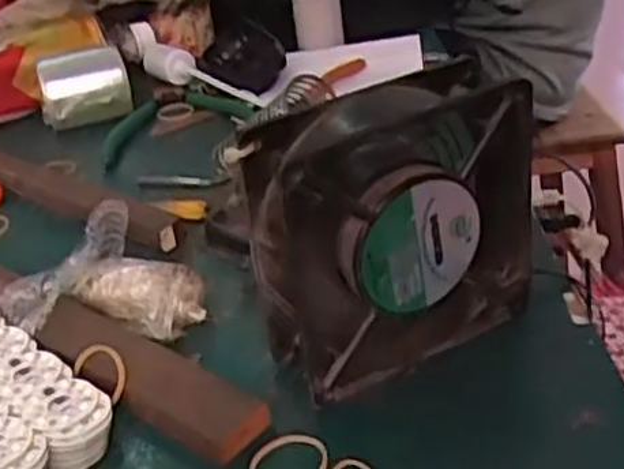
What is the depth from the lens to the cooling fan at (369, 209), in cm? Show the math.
Opposite edges: (384, 82), (384, 381)
Physical span parallel to the image plane ≈ 13.1 cm
Span in the image = 381 − 82 = 299 px
Focal length ≈ 880 px
Distance = focal length × physical span ÷ span in the image = 880 × 13.1 ÷ 299 = 38.6 cm
